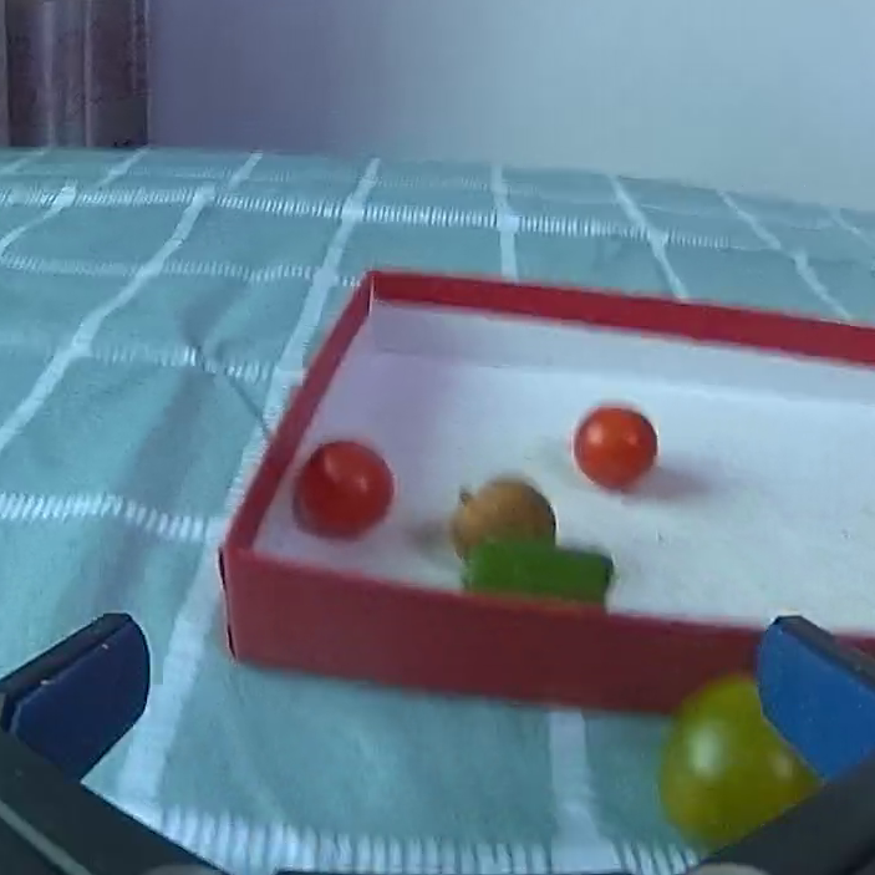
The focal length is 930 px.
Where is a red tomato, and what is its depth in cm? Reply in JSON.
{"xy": [346, 482], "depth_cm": 24.9}
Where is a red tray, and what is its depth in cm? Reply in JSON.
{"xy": [782, 499], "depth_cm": 29.2}
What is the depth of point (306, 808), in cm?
17.3
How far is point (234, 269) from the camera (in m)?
0.45
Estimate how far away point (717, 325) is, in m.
0.36
